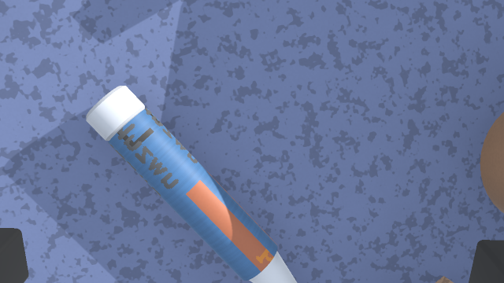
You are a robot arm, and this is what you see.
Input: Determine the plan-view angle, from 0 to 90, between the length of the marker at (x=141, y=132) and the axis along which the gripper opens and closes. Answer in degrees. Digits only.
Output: 46
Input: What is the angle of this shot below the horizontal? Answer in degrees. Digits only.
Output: 82
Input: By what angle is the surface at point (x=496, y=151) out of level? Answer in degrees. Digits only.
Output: 83
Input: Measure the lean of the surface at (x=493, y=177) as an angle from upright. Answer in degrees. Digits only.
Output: 7
